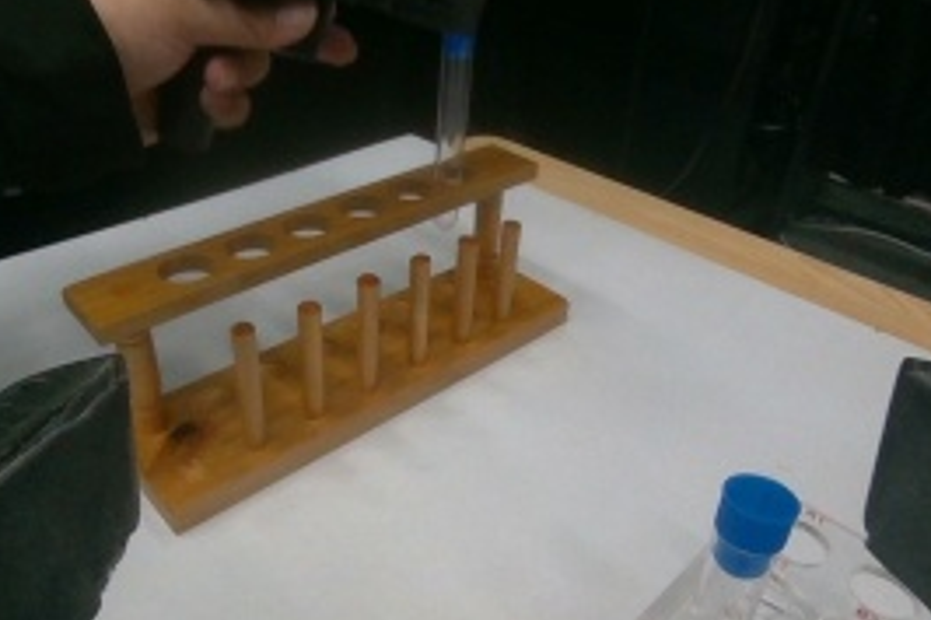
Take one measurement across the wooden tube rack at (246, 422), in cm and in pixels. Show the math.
Physical size ≈ 10.3 cm
Edges: (290, 211), (379, 421)
Size in the image = √((379 - 290)² + (421 - 211)²) = 228 px
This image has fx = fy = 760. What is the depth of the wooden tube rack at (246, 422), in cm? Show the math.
Distance = focal length · physical size / size in the image = 760 · 10.3 / 228 = 34.3 cm
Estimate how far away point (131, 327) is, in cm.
27.9
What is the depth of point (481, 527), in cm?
31.0
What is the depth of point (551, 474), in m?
0.336
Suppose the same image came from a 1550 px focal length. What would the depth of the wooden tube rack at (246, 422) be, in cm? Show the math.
Distance = focal length · physical size / size in the image = 1550 · 10.3 / 228 = 70.0 cm
